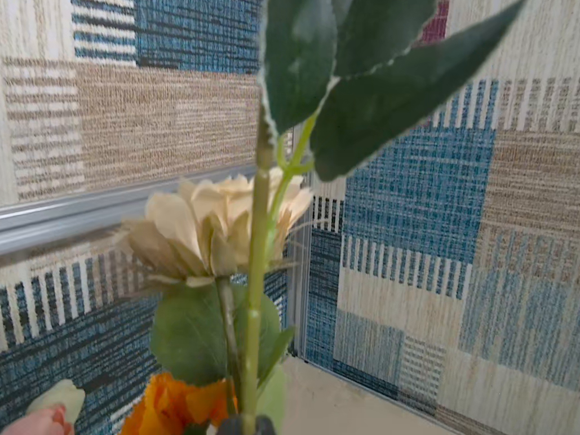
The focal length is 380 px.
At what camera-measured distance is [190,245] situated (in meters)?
0.147

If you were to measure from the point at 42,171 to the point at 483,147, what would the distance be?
56.7cm

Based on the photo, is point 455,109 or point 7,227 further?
point 455,109

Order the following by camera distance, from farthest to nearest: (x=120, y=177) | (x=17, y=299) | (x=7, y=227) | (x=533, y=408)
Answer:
(x=533, y=408)
(x=120, y=177)
(x=17, y=299)
(x=7, y=227)

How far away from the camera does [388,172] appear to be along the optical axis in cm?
66.1

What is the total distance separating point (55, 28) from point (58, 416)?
11.96 inches

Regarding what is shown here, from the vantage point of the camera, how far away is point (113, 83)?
0.382 m

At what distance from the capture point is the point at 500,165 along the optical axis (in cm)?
57.5

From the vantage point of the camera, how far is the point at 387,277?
0.707 m

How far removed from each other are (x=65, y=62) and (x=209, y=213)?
0.293 metres

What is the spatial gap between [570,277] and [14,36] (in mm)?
700

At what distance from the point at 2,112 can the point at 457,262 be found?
0.627 m

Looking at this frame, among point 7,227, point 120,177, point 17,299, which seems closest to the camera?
point 7,227

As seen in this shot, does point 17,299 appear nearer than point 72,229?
No

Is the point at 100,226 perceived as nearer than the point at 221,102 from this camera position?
Yes

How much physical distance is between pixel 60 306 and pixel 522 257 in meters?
0.614

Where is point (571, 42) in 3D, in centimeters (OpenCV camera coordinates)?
(33.6, -19.8, 50.7)

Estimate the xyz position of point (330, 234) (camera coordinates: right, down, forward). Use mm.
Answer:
(71, 31, 748)

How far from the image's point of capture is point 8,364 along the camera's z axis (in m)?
0.344

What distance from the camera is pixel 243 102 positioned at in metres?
0.569

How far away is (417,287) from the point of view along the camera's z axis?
680mm

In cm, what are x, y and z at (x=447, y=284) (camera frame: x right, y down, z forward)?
(25.1, 10.3, 65.3)

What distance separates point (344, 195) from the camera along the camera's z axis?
715 millimetres
